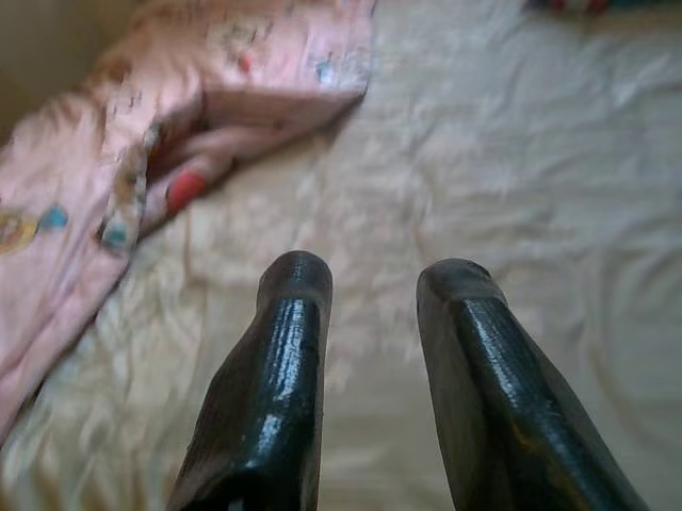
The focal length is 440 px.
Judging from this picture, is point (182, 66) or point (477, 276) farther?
point (182, 66)

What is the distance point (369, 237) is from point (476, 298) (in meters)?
0.42

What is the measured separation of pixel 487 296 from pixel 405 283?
365mm

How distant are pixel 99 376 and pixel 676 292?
54.7cm

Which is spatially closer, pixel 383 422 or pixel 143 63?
pixel 383 422

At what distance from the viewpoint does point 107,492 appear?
35.0cm

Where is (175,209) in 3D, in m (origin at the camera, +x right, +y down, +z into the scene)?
(-0.222, -0.063, 0.570)

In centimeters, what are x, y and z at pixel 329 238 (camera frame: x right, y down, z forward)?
(-1.4, -2.0, 50.2)

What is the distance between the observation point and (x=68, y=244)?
1.683ft

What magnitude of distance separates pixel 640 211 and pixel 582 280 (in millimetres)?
123

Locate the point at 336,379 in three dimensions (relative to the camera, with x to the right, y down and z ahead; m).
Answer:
(-0.005, 0.109, 0.378)

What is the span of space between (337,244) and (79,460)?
318 millimetres

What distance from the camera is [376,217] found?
0.51 m

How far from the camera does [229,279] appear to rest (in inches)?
18.90

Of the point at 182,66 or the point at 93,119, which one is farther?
the point at 182,66

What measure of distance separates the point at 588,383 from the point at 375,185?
328 mm

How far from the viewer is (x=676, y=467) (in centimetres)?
29.2

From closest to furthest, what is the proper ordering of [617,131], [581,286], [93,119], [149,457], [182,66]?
1. [149,457]
2. [581,286]
3. [617,131]
4. [93,119]
5. [182,66]

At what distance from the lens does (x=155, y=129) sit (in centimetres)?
56.1

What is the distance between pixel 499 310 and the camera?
7.3cm

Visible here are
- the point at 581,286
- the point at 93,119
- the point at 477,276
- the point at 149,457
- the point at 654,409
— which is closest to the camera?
the point at 477,276

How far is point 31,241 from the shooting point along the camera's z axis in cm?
51.8

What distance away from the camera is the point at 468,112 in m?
0.64
